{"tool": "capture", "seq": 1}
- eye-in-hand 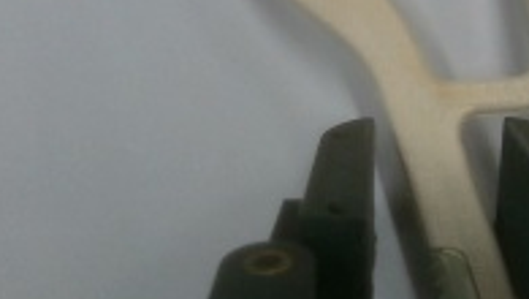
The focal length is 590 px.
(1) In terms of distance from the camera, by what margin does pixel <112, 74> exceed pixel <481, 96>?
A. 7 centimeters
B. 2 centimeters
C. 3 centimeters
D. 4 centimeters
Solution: D.
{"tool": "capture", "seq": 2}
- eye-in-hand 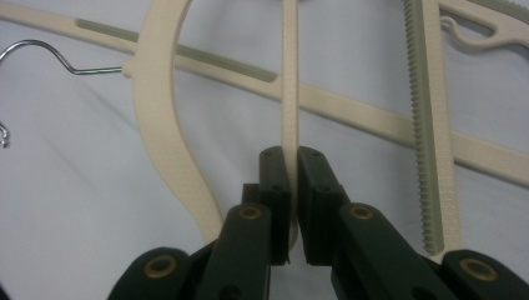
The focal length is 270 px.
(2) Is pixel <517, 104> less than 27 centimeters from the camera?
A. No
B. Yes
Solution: B.
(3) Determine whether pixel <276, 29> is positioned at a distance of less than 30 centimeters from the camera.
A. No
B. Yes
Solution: B.
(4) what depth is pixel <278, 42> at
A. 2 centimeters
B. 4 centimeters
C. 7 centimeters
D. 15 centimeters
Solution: D.
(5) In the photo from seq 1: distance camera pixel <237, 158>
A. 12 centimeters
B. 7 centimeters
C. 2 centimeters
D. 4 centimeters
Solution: A.
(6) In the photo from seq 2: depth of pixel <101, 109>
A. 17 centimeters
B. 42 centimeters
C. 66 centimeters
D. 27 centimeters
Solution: A.
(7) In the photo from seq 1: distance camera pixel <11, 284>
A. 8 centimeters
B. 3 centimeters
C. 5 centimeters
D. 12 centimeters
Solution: D.
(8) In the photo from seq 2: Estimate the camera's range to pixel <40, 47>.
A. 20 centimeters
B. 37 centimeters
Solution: A.
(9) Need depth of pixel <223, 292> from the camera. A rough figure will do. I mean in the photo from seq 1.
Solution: 6 centimeters
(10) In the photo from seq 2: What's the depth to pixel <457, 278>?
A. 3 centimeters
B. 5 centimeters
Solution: B.
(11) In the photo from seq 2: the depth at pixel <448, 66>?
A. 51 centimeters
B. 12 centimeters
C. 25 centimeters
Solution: B.
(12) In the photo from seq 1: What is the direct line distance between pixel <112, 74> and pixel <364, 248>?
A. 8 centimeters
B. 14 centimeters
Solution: A.
